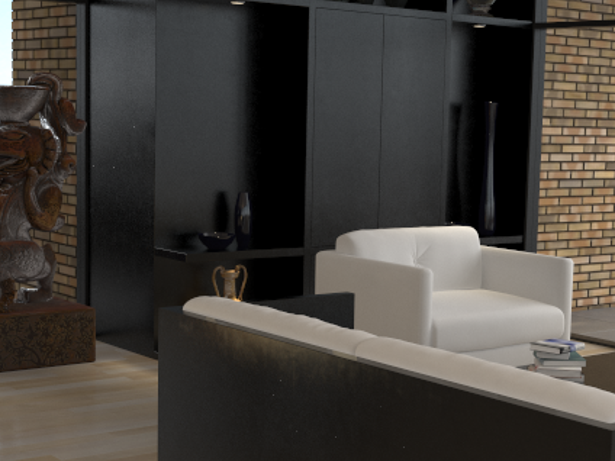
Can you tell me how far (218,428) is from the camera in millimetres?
4153

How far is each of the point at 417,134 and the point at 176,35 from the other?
1.60 metres

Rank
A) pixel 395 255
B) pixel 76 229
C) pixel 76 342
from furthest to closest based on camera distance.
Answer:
pixel 76 229, pixel 76 342, pixel 395 255

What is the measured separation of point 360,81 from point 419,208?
904 millimetres

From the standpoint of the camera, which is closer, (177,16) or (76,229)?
(177,16)

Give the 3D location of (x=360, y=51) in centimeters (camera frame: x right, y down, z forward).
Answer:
(32, -105, 757)

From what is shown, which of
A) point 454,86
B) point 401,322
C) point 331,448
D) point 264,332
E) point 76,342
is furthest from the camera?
point 454,86

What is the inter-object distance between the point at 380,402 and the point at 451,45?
17.4ft

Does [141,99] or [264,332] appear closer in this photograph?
[264,332]

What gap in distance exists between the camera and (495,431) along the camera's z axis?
310cm

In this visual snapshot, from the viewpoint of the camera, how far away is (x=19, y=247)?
703 centimetres

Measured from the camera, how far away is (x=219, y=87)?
24.4ft

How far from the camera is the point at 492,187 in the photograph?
333 inches

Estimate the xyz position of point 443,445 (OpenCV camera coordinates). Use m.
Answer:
(0.35, 0.55, 3.26)

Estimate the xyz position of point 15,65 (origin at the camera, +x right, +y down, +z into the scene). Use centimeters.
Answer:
(-167, -95, 765)

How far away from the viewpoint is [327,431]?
367 cm

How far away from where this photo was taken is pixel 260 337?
12.9 ft

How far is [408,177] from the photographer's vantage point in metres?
7.87

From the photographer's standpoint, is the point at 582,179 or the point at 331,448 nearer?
the point at 331,448

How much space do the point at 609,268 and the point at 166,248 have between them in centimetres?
279

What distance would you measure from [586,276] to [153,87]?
9.83ft

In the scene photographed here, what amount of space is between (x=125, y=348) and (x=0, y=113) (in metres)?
1.53

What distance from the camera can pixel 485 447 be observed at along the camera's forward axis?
3.13m
